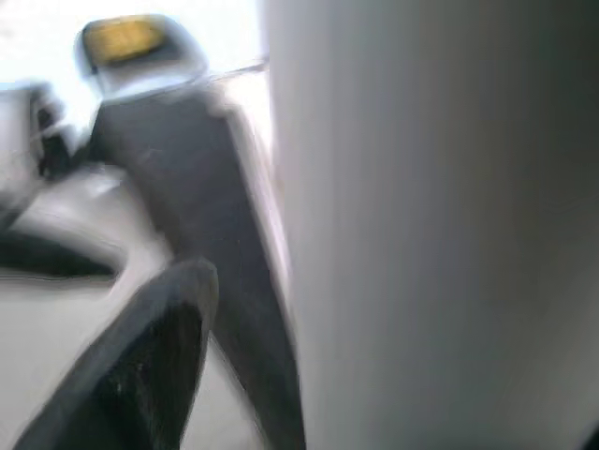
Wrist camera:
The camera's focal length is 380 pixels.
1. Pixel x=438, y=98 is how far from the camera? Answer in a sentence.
Its depth is about 6.7 cm.
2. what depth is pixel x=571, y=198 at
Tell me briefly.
Roughly 6.4 cm.
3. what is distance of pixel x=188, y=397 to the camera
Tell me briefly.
Approximately 7.6 cm.
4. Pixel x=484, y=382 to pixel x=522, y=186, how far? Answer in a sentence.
I get 3.4 cm.
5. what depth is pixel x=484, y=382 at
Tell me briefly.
Roughly 6.4 cm.
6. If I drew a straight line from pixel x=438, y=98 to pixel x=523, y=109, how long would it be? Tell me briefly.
Around 1.4 cm, point to point.
